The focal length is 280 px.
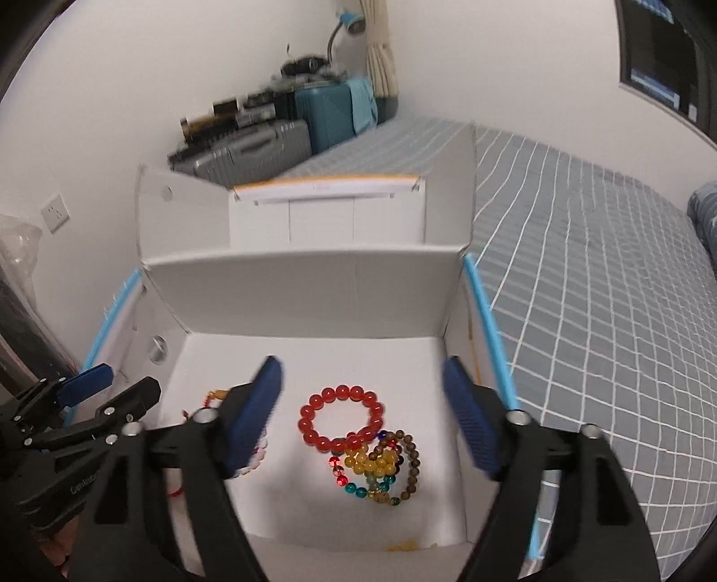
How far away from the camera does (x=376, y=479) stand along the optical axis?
19.3 cm

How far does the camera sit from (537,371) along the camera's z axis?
25.7 centimetres

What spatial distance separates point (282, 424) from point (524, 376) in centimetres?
25.6

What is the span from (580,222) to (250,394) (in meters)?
0.743

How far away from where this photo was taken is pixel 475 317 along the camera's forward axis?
18.9cm

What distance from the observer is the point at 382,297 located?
25.8cm

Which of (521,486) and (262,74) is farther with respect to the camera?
(262,74)

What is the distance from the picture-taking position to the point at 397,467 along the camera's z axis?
0.656 ft

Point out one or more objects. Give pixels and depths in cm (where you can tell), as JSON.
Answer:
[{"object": "open white cardboard box", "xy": [313, 286], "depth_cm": 25.0}, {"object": "red bead bracelet", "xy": [343, 418]}]

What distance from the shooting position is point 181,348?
0.295 m

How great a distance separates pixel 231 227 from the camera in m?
0.449

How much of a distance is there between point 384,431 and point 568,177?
0.947 meters

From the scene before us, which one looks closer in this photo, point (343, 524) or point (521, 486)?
point (521, 486)

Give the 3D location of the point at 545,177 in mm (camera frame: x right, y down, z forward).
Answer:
(567, -359, 682)

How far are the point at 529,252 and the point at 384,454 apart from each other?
410 millimetres

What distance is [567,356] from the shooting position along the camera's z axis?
0.266 m

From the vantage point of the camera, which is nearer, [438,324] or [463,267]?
[463,267]

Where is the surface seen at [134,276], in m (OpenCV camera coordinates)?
(-0.247, -0.016, 0.218)
